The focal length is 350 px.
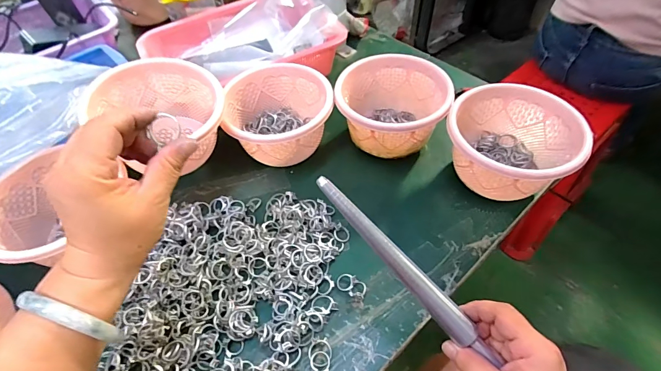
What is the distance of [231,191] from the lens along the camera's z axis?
480 millimetres

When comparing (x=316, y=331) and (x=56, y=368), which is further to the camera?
(x=316, y=331)

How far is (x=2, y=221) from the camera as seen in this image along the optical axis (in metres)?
0.393

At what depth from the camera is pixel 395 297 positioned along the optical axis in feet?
1.229

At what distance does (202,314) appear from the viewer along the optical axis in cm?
37.0

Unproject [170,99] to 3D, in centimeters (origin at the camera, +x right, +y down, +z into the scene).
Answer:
(-21.6, -11.6, 47.7)

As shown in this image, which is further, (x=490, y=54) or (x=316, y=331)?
(x=490, y=54)

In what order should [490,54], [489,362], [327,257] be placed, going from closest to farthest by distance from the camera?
[489,362] < [327,257] < [490,54]

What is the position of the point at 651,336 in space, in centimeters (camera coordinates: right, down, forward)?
(89.4, 42.0, 98.3)

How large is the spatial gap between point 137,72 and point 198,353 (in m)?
0.331

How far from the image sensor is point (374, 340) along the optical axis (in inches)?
13.83

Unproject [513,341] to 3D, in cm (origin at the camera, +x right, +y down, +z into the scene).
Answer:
(13.9, 11.9, 26.8)

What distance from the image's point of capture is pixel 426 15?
159.1cm

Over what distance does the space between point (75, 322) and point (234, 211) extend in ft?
0.765

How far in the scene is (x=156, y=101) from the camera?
47.4cm

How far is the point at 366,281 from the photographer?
1.274ft

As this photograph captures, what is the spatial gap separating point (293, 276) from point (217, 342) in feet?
0.320

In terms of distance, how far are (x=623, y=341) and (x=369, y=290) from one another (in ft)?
3.708

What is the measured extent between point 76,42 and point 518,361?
0.749 metres

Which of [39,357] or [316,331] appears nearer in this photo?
[39,357]

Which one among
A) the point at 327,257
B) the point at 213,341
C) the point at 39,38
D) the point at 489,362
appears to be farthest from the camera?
the point at 39,38

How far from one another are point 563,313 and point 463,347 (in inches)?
38.17

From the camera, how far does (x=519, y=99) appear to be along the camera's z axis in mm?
444
